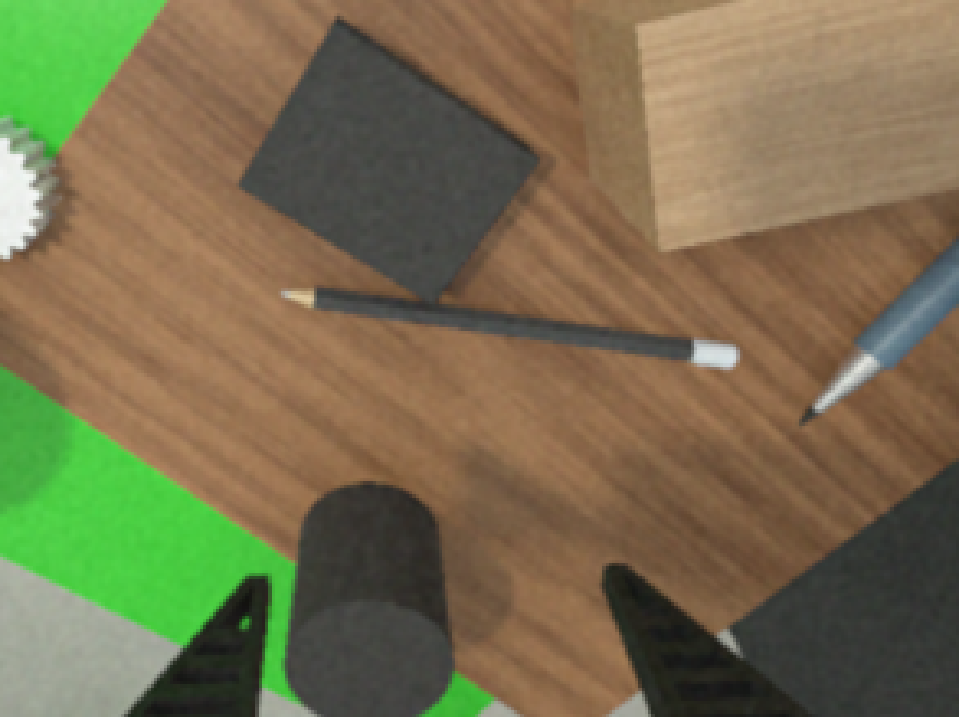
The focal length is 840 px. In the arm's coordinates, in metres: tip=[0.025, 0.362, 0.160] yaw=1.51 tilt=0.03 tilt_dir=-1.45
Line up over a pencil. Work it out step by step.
Pencil: pixel (515, 325)
Going straight down, the gripper lands at: (411, 331)
Error right in the picture ≈ 0.033 m
Error up in the picture ≈ 0.005 m
Picture right, in the arm's axes = (cos(yaw), sin(yaw)) = (cos(1.51), sin(1.51)) = (0.061, 0.998)
Picture up, in the arm's axes = (-sin(yaw), cos(yaw)) = (-0.998, 0.061)
Move = error right × picture right + error up × picture up = 0.033 × (0.061, 0.998) + 0.005 × (-0.998, 0.061) = (-0.003, 0.033) m
Target = tip + move = (0.025, 0.362) + (-0.003, 0.033) = (0.022, 0.395) m
Length of the move = √((-0.003)² + 0.033²) = 0.033 m
Lined up before the move (within 0.02 m)? 0.033 ≥ 0.02, so no
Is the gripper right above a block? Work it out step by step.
Block: pixel (826, 76)
Going straight down, the gripper lands at: (411, 331)
Error right in the picture ≈ 0.085 m
Error up in the picture ≈ 0.087 m
Picture right, in the arm's axes = (cos(yaw), sin(yaw)) = (cos(1.51), sin(1.51)) = (0.061, 0.998)
Picture up, in the arm's axes = (-sin(yaw), cos(yaw)) = (-0.998, 0.061)
Move = error right × picture right + error up × picture up = 0.085 × (0.061, 0.998) + 0.087 × (-0.998, 0.061) = (-0.082, 0.090) m
Target = tip + move = (0.025, 0.362) + (-0.082, 0.090) = (-0.057, 0.452) m
Length of the move = √((-0.082)² + 0.090²) = 0.122 m
Lined up (within 0.02 m)? 0.122 ≥ 0.02, so no
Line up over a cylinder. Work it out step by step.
Cylinder: pixel (368, 610)
Going straight down, the gripper lands at: (411, 331)
Error right in the picture ≈ -0.014 m
Error up in the picture ≈ -0.062 m
Picture right, in the arm's axes = (cos(yaw), sin(yaw)) = (cos(1.51), sin(1.51)) = (0.061, 0.998)
Picture up, in the arm's axes = (-sin(yaw), cos(yaw)) = (-0.998, 0.061)
Move = error right × picture right + error up × picture up = -0.014 × (0.061, 0.998) + (-0.062) × (-0.998, 0.061) = (0.061, -0.018) m
Target = tip + move = (0.025, 0.362) + (0.061, -0.018) = (0.086, 0.344) m
Length of the move = √(0.061² + (-0.018)²) = 0.064 m
Lined up before the move (within 0.02 m)? 0.064 ≥ 0.02, so no
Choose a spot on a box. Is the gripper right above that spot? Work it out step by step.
Box: pixel (387, 165)
Going straight down, the gripper lands at: (411, 331)
Error right in the picture ≈ -0.008 m
Error up in the picture ≈ 0.060 m
Picture right, in the arm's axes = (cos(yaw), sin(yaw)) = (cos(1.51), sin(1.51)) = (0.061, 0.998)
Picture up, in the arm's axes = (-sin(yaw), cos(yaw)) = (-0.998, 0.061)
Move = error right × picture right + error up × picture up = -0.008 × (0.061, 0.998) + 0.060 × (-0.998, 0.061) = (-0.060, -0.004) m
Target = tip + move = (0.025, 0.362) + (-0.060, -0.004) = (-0.035, 0.358) m
Length of the move = √((-0.060)² + (-0.004)²) = 0.060 m
Lined up (within 0.02 m)? 0.060 ≥ 0.02, so no
